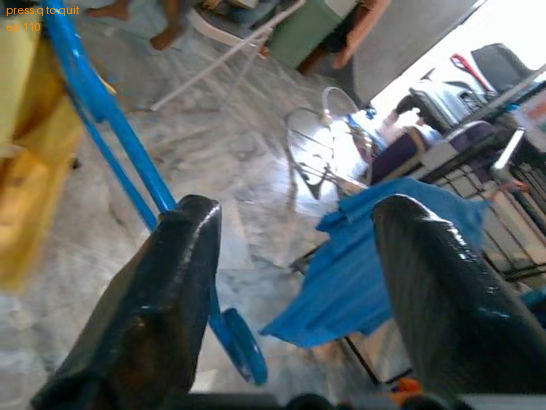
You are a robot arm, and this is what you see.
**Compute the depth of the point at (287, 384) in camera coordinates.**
106 cm

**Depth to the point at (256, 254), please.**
130 cm

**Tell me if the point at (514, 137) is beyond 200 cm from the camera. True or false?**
False

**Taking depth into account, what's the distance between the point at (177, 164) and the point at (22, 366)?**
76 cm

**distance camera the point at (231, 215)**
133 cm

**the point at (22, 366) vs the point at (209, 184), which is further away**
The point at (209, 184)

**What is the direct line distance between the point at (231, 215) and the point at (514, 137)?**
95 cm

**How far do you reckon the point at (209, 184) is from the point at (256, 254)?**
33 cm

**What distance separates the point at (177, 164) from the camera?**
129 cm

